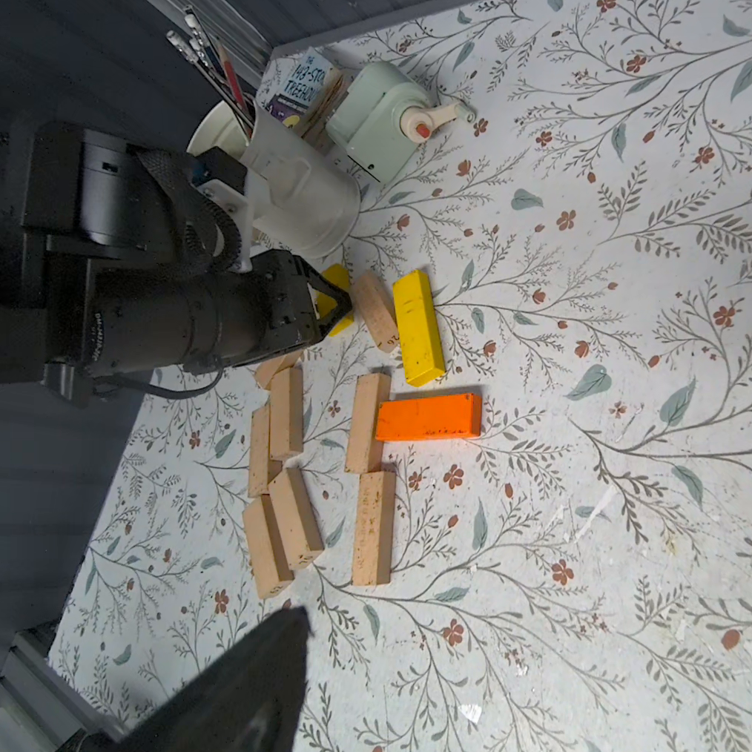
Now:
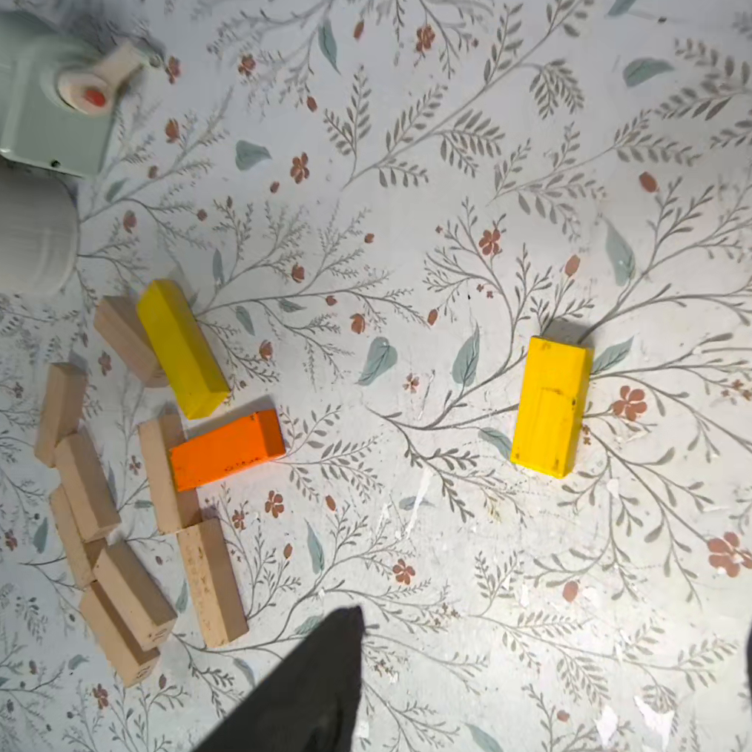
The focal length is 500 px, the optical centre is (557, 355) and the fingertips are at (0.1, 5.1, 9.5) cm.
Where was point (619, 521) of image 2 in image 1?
out of view
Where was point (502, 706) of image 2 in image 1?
[629, 733]
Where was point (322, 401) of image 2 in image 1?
[528, 403]
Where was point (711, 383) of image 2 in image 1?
out of view
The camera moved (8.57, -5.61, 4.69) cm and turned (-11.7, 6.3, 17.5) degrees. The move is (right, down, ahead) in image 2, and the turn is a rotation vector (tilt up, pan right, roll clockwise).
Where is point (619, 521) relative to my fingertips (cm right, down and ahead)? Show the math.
Match in image 1: out of view, so can't triangulate
Estimated depth ≈ 24.2 cm
Right of the camera ≈ 3.0 cm
Down from the camera ≈ 7.5 cm
From the fingertips = (right, down, depth) - fingertips = (3.0, 7.5, 24.2) - (0.1, 5.1, 9.5) = (2.9, 2.4, 14.7) cm
Between the fingers? no
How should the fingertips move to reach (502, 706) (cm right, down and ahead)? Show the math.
Match in image 1: (629, 733)
Lens distortion: small
With the camera's turn undone = (629, 733) rotated by (11.7, -6.3, -17.5) degrees = (651, 563)
Shift in x = 651 - 502 = 149 px
Pixels from centre = 651 - 557 = 94 px
Depth = (focal length · move right - pixels from centre · move ahead) / shift = (500 · 8.57 - 94 · 4.69) / 149 = (4285 - 440.86) / 149 = 3844.14 / 149 = 25.8 cm
Right of the camera ≈ -2.8 cm
Down from the camera ≈ 16.9 cm
From the fingertips = (right, down, depth) - fingertips = (-2.8, 16.9, 25.8) - (0.1, 5.1, 9.5) = (-2.9, 11.8, 16.3) cm
Between the fingers? no
